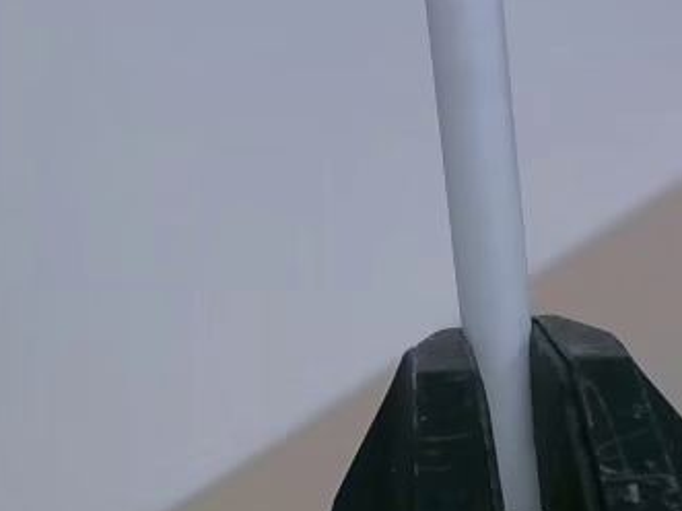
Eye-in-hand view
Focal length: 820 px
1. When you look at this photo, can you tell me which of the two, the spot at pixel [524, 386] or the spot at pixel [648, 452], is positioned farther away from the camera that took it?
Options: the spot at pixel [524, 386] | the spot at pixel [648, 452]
the spot at pixel [524, 386]
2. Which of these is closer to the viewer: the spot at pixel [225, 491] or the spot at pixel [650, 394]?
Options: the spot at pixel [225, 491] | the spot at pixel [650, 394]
the spot at pixel [650, 394]
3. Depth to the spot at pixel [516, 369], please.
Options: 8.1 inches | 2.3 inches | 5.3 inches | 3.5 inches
3.5 inches
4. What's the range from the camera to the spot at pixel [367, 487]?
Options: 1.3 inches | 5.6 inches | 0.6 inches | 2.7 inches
2.7 inches
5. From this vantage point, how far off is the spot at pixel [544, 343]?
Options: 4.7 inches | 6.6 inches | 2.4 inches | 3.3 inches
3.3 inches
